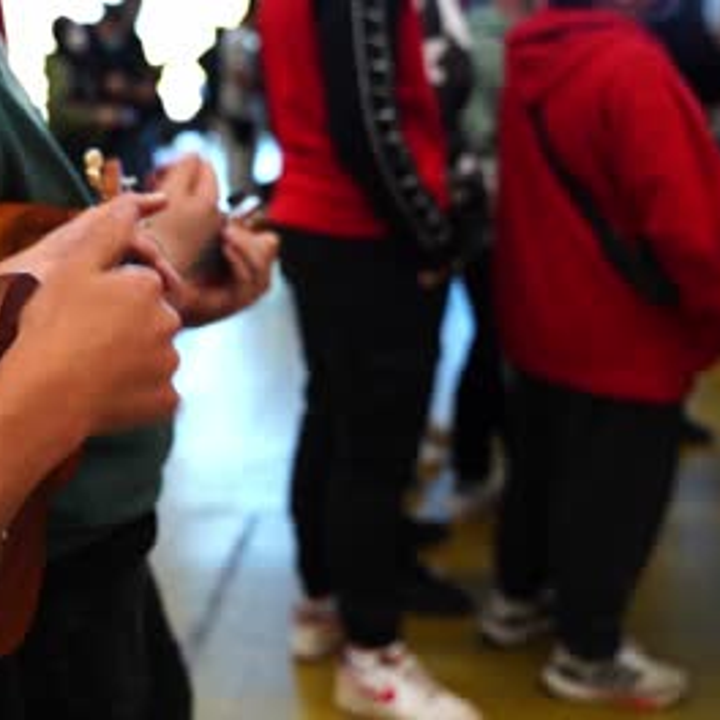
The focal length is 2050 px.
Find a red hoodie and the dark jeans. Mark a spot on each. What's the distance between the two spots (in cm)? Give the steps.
Red hoodie: pixel (636, 200), depth ≈ 354.7 cm
Dark jeans: pixel (358, 421), depth ≈ 374.5 cm
Offset in the image plane ≈ 60.3 cm
Depth offset = 374.5 - 354.7 = 19.8 cm
Straight-line distance = sqrt(offset in the image plane^2 + depth offset^2) = sqrt(60.3^2 + 19.8^2) = 63.5 cm
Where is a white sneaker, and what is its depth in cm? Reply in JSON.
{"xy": [615, 680], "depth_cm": 378.4}
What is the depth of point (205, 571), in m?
4.45
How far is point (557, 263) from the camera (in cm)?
370.7
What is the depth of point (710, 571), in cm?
425.9
